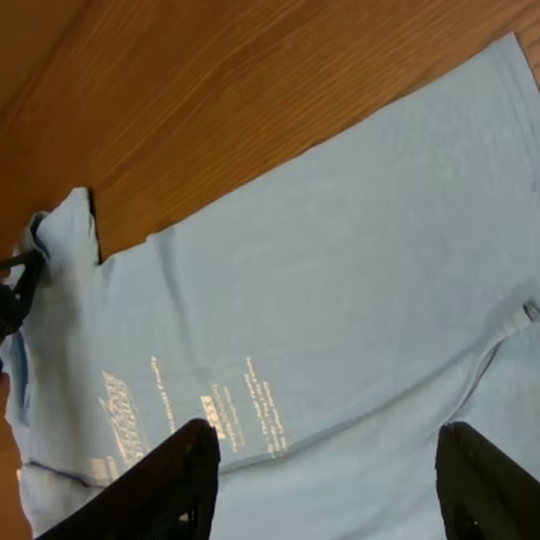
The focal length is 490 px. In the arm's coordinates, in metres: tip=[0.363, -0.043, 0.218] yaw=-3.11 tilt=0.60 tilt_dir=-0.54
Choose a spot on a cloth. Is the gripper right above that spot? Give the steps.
Cloth: pixel (357, 308)
Spot straight below the gripper: (519, 289)
Error right in the picture: about -0.109 m
Error up in the picture: about -0.023 m
Picture right, in the arm's axes = (cos(yaw), sin(yaw)) = (cos(-3.11), sin(-3.11)) = (-1.000, -0.032)
Picture up, in the arm's axes = (-sin(yaw), cos(yaw)) = (0.032, -1.000)
Move = error right * picture right + error up * picture up = -0.109 * (-1.000, -0.032) + (-0.023) * (0.032, -1.000) = (0.108, 0.026) m
Goal = tip + move = (0.363, -0.043) + (0.108, 0.026) = (0.471, -0.017) m
Distance to move = sqrt(0.108^2 + 0.026^2) = 0.111 m
Lined up (within 0.02 m)? 0.111 >= 0.02, so no
